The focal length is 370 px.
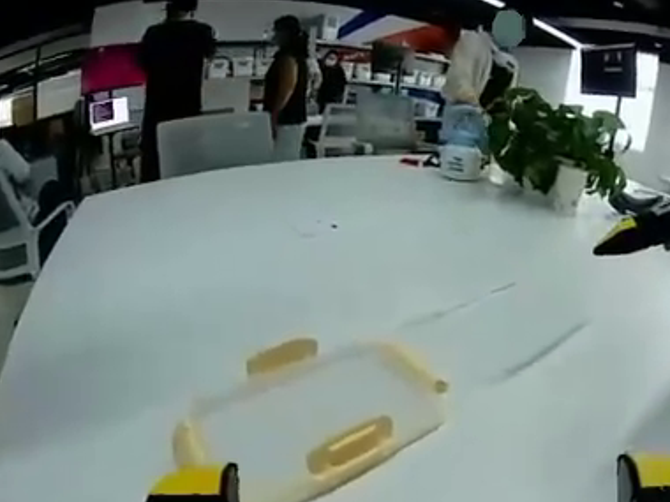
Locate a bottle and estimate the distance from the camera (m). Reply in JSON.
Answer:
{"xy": [464, 136], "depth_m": 0.923}

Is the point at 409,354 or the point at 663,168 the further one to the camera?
the point at 663,168

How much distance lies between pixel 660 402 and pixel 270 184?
2.790ft

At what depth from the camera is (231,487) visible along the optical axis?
0.290ft

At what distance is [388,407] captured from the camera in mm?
256

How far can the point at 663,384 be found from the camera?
0.24m

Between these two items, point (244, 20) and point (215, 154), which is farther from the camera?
point (244, 20)

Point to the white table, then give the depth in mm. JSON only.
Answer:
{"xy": [390, 259], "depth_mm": 492}

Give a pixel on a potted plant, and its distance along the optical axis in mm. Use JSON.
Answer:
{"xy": [556, 143], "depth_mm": 694}

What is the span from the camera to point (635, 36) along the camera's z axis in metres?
3.42

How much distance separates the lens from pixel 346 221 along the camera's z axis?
0.63 meters

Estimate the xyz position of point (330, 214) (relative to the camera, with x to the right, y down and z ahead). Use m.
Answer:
(-0.009, -0.066, 0.671)

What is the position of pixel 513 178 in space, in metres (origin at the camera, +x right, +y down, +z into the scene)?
(0.493, -0.216, 0.956)

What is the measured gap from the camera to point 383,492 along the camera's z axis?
191 mm

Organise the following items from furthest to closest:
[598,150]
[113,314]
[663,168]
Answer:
[663,168] > [598,150] > [113,314]

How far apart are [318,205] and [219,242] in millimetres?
230

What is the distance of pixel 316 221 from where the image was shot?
0.63 metres

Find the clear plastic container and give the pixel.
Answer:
[311, 425]

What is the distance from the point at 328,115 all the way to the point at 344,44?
2.43 meters

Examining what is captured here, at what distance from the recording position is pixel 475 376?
0.28 metres

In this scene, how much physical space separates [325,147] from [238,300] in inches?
101.86
